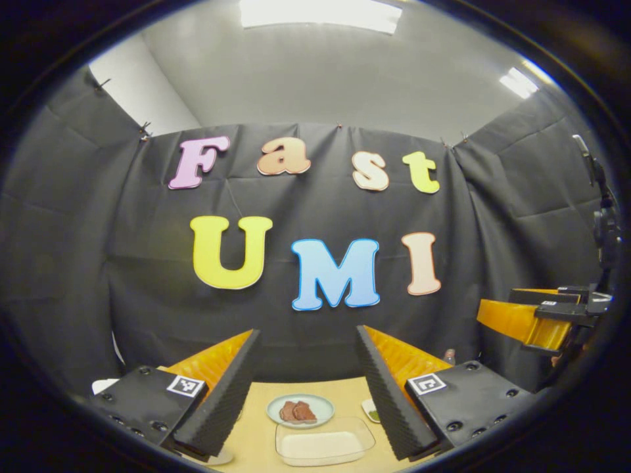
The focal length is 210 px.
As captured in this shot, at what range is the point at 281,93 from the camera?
1880mm

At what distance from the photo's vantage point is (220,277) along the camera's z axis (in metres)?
0.778

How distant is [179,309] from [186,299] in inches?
2.58

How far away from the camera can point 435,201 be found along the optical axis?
0.856 metres

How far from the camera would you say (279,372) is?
737 millimetres

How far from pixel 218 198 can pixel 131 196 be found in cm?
53.7

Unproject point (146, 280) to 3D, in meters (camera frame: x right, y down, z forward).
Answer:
(-0.764, 0.226, 0.709)

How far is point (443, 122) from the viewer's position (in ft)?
6.571

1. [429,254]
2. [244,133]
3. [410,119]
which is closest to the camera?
[429,254]

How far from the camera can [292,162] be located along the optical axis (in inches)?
36.85

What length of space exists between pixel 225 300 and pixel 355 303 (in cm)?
53.8

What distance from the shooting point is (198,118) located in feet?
6.997

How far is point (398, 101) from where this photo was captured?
1832 millimetres

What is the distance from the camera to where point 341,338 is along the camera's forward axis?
31.31 inches

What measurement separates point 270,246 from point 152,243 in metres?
0.573

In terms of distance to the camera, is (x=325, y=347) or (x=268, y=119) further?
(x=268, y=119)

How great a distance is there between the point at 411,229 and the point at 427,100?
2161 mm

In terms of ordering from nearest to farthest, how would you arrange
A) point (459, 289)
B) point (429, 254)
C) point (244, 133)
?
point (459, 289) < point (429, 254) < point (244, 133)

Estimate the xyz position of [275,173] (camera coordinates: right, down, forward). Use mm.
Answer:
(-182, -334, 919)

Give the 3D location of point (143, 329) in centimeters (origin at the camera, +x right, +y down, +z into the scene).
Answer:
(-80.5, 50.0, 64.4)

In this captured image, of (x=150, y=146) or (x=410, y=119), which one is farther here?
(x=410, y=119)

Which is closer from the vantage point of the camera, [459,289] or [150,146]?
[459,289]

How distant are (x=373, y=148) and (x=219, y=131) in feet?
2.738
